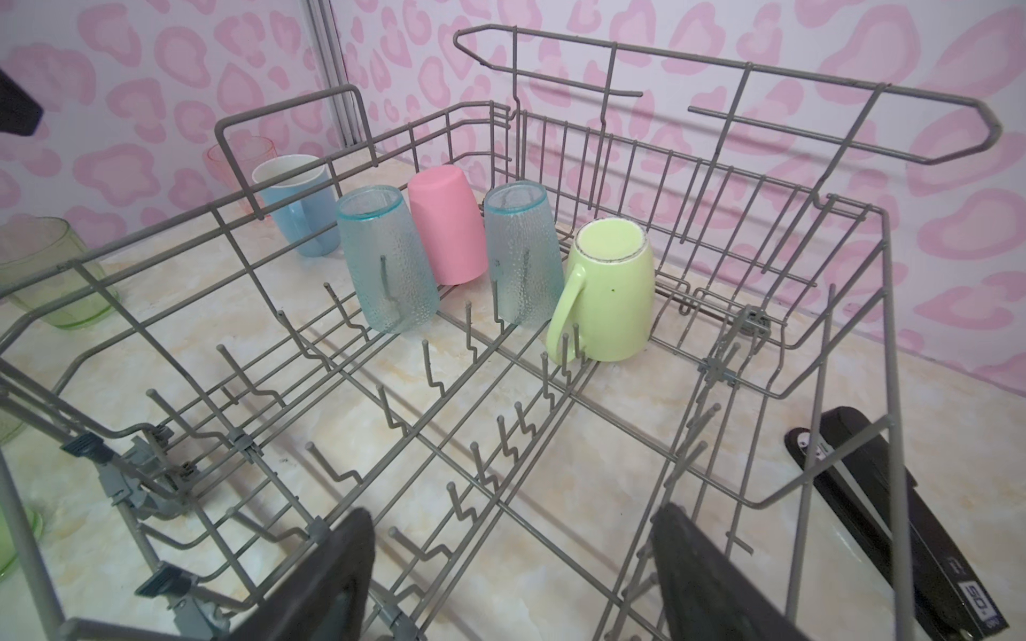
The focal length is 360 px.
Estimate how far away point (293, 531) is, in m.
0.255
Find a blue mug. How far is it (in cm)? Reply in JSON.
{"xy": [304, 217], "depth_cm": 44.3}
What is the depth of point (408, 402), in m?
0.357
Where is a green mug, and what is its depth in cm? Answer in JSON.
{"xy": [607, 299], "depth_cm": 29.9}
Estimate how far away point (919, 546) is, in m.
0.252
